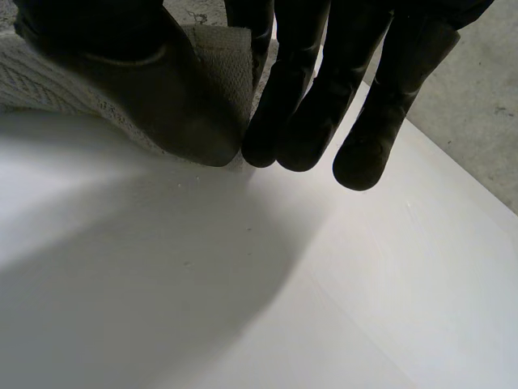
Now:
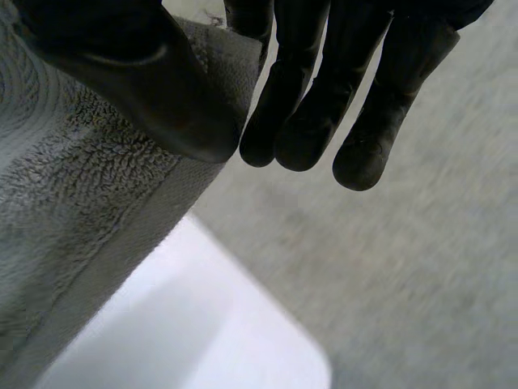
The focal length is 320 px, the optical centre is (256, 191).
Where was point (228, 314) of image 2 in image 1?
[445, 182]
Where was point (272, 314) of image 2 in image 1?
[482, 192]
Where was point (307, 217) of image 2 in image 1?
out of view
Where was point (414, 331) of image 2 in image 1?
out of view
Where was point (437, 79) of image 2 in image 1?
out of view
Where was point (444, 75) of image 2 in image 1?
out of view
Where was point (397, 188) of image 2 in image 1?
out of view
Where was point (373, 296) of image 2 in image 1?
out of view
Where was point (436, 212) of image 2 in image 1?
out of view
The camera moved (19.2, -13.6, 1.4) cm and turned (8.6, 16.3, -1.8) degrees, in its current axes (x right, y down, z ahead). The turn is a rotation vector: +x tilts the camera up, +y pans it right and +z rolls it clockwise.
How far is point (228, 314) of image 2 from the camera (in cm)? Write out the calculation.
In image 1: (445, 182)
Lens distortion: small
With the camera's turn undone = (445, 182) rotated by (-8.6, -16.3, 1.8) degrees = (338, 233)
Parallax in x = 338 - 228 = 110 px
Pixels from centre = 338 - 256 = 82 px
Depth = (focal length * move right - pixels from centre * move ahead) / parallax = (320 * 19.2 - 82 * 1.4) / 110 = (6144 - 114.8) / 110 = 6029.2 / 110 = 54.8 cm
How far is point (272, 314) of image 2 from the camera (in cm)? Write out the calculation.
In image 1: (482, 192)
Lens distortion: small
With the camera's turn undone = (482, 192) rotated by (-8.6, -16.3, 1.8) degrees = (367, 242)
Parallax in x = 367 - 272 = 95 px
Pixels from centre = 367 - 256 = 111 px
Depth = (focal length * move right - pixels from centre * move ahead) / parallax = (320 * 19.2 - 111 * 1.4) / 95 = (6144 - 155.4) / 95 = 5988.6 / 95 = 63.0 cm
